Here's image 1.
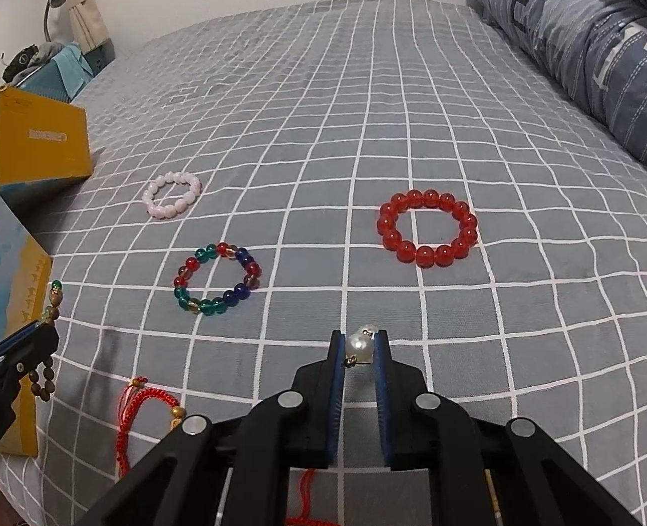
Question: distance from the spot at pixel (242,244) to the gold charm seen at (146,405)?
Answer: Roughly 137 mm.

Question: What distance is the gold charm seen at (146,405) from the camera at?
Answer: Roughly 163 mm from the viewpoint.

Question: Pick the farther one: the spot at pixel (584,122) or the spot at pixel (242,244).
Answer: I think the spot at pixel (584,122).

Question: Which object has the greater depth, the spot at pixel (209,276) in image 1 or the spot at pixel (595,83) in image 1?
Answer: The farther one is the spot at pixel (595,83) in image 1.

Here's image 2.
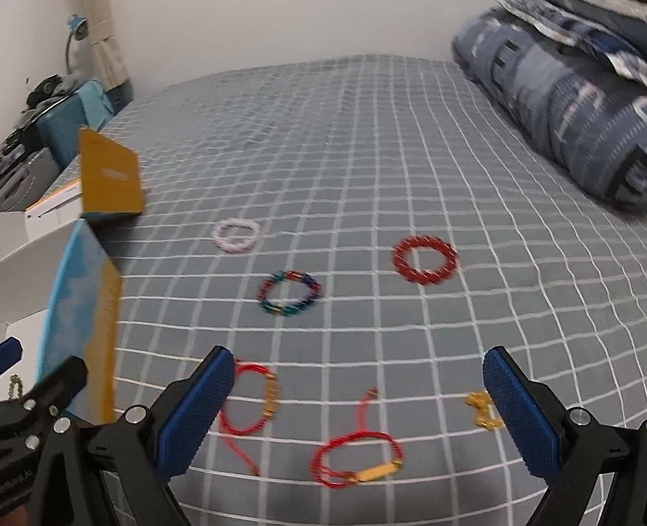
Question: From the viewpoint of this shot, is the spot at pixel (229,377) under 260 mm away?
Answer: yes

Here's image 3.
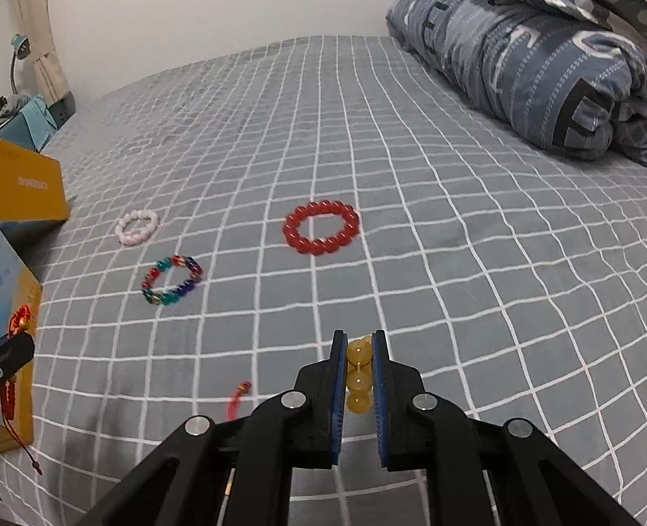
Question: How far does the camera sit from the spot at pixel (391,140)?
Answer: Estimated at 433 mm.

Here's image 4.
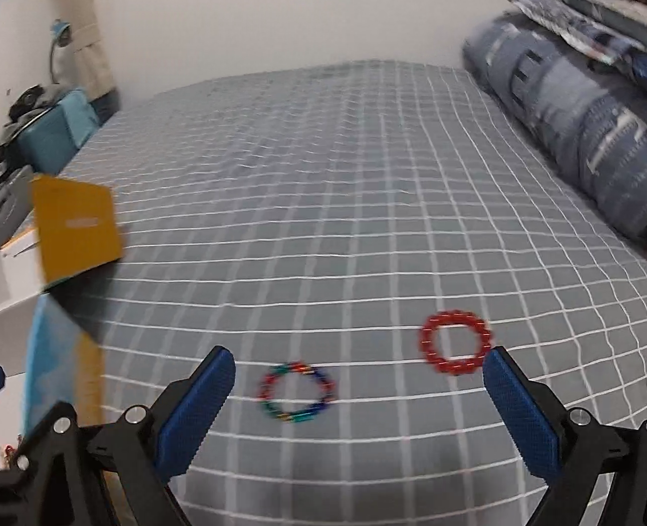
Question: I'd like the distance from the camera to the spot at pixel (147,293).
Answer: Its depth is about 365 mm.

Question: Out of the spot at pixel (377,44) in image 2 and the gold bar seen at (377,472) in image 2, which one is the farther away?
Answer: It would be the spot at pixel (377,44) in image 2.

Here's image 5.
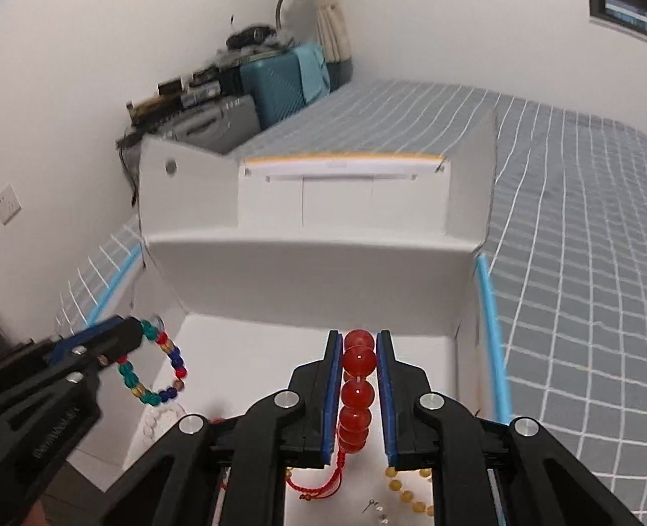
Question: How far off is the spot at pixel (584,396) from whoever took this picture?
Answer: The depth is 197 mm.

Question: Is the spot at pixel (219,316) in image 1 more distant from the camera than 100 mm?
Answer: yes

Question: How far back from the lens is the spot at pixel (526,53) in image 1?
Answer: I'd say 490 mm.

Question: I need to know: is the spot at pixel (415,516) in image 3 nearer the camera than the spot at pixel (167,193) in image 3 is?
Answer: yes

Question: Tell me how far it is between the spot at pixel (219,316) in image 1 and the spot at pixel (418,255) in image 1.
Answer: Just about 140 mm.

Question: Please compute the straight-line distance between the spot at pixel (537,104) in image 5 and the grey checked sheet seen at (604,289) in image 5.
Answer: They're about 846 mm apart.

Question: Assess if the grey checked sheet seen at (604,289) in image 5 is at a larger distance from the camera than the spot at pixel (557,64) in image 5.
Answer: no

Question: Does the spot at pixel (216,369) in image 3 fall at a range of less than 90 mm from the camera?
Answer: no

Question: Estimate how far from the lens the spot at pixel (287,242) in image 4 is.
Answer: Depth: 409 mm.

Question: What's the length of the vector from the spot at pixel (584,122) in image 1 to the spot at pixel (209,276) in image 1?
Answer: It's about 557 mm.

